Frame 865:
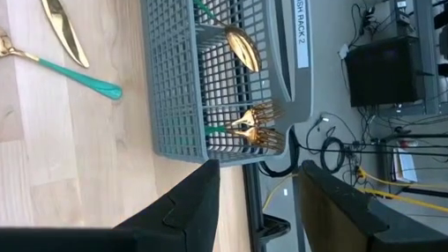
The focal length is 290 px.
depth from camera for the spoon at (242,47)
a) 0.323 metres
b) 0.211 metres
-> a
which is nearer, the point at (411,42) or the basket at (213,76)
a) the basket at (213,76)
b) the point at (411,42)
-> a
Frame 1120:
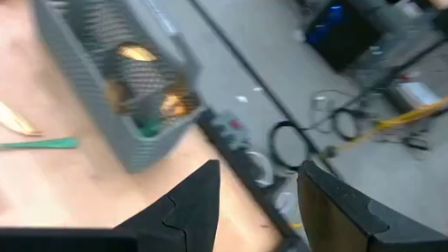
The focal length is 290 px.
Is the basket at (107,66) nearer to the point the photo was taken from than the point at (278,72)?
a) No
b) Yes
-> b
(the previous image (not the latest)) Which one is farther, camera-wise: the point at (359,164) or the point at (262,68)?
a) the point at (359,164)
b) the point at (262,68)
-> a
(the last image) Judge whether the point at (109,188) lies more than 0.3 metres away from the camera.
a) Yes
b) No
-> a
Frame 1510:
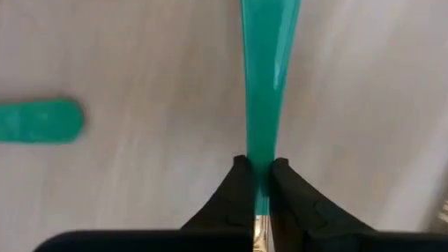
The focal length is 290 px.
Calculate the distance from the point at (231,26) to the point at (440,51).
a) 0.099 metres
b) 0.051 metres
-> a
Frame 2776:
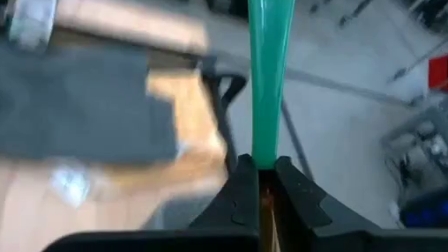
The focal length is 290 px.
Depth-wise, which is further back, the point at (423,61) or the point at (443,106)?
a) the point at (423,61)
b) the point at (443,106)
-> a
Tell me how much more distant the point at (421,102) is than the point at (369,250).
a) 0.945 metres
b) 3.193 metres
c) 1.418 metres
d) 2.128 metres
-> b
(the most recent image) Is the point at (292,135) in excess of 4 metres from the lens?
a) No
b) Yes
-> a
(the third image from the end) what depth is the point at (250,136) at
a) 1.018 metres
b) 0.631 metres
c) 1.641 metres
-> c
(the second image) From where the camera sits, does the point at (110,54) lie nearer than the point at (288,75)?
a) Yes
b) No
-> a
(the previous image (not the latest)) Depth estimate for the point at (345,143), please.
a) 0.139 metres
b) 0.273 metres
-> a
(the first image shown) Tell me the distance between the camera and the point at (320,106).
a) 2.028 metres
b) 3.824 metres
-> a
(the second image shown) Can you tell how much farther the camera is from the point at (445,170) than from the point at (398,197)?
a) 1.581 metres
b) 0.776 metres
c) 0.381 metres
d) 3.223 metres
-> c
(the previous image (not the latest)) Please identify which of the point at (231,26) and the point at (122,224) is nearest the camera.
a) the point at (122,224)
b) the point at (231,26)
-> b
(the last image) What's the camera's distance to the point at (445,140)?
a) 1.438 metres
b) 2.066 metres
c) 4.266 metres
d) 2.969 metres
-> b
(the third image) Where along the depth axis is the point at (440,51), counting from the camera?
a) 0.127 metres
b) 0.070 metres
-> a
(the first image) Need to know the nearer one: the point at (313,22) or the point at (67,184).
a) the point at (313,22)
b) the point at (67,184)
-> b
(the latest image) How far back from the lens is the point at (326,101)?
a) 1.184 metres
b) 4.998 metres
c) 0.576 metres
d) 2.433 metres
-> d
